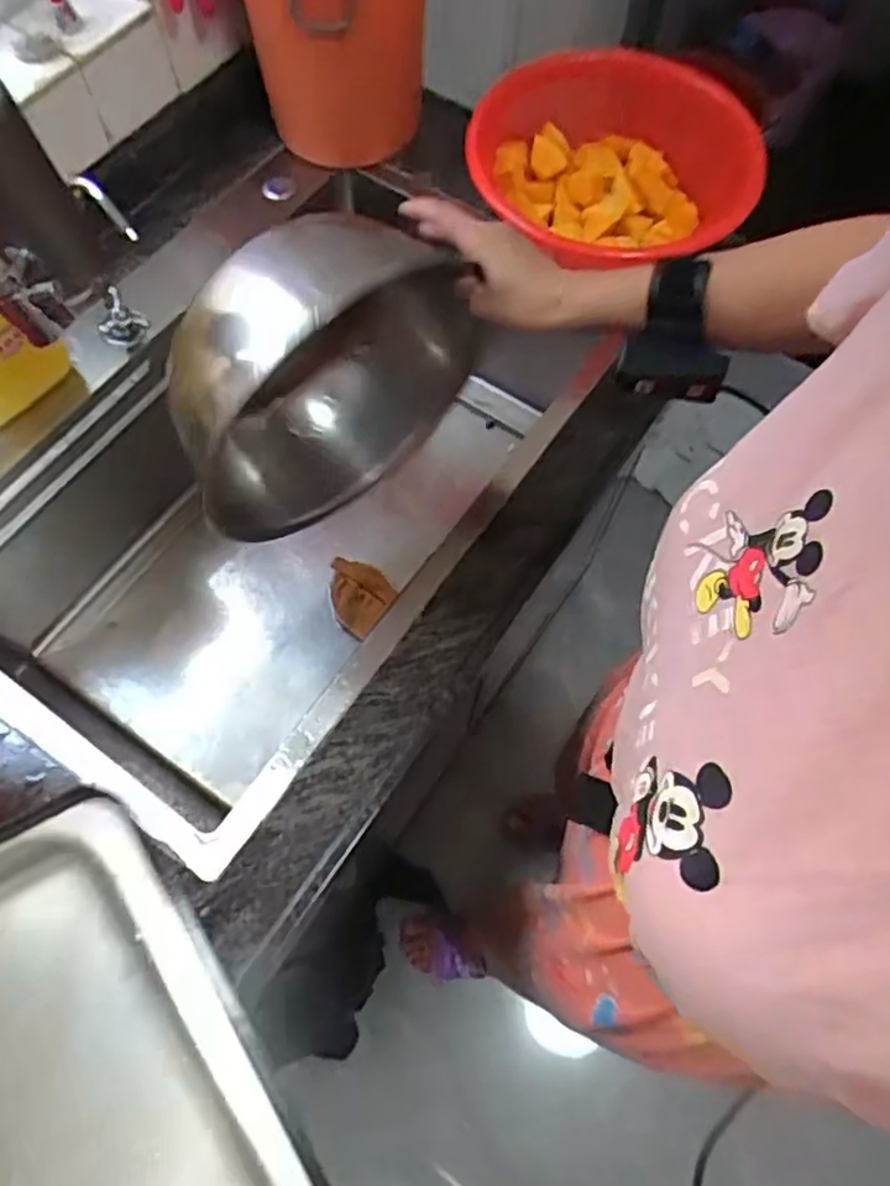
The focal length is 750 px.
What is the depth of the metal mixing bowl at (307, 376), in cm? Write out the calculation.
Edge pixels: (305, 214), (305, 528)
True size ≈ 25.4 cm
Apparent size = 528 - 214 = 314 px
Distance = focal length * true size / apparent size = 750 * 25.4 / 314 = 60.7 cm
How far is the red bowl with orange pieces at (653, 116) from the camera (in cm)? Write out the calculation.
Edge pixels: (465, 157), (766, 157)
True size ≈ 30.6 cm
Apparent size = 766 - 465 = 301 px
Distance = focal length * true size / apparent size = 750 * 30.6 / 301 = 76.2 cm
